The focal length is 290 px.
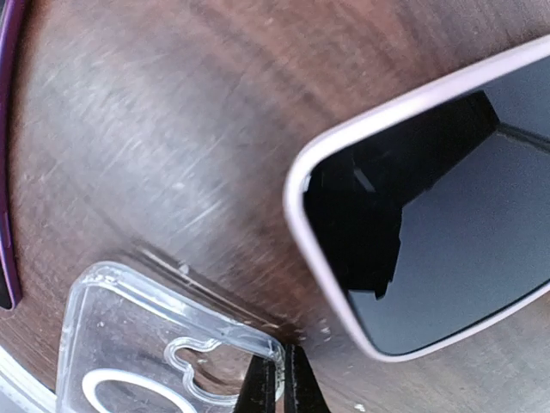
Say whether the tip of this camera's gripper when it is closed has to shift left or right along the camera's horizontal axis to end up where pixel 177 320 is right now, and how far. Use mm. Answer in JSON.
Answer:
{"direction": "left", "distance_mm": 35}

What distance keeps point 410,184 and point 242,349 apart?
0.074 m

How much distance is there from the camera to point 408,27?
0.054m

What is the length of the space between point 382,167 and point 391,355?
6.4 cm

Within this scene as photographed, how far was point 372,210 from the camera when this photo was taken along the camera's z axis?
0.225ft

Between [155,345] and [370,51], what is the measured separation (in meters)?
0.113

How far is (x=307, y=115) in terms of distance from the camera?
0.063 metres

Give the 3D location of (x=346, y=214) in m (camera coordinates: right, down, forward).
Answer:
(0.016, 0.002, 0.069)

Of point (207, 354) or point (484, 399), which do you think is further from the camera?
point (484, 399)

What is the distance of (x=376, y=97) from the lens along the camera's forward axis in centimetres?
6.1

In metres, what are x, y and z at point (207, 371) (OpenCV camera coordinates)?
(-0.028, 0.064, 0.098)

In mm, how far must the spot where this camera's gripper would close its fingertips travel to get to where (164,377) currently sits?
51

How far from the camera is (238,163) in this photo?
6.8cm

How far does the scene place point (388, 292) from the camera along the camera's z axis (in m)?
0.077

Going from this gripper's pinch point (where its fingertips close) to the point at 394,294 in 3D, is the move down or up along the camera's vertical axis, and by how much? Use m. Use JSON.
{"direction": "up", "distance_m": 0.029}

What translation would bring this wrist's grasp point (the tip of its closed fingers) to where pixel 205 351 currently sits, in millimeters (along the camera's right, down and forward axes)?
(-28, -2, 1)

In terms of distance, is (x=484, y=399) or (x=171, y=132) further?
(x=484, y=399)

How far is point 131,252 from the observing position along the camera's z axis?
0.080m

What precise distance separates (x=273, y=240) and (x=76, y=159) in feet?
0.200

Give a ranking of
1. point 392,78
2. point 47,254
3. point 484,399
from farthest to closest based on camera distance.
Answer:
point 484,399 → point 47,254 → point 392,78

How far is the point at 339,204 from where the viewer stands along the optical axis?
0.068m

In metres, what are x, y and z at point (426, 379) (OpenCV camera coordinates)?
(0.065, 0.076, 0.101)

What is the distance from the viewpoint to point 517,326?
0.294 feet

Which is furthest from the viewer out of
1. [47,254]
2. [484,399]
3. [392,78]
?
[484,399]

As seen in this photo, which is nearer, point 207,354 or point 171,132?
point 171,132

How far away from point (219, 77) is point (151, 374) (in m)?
0.111
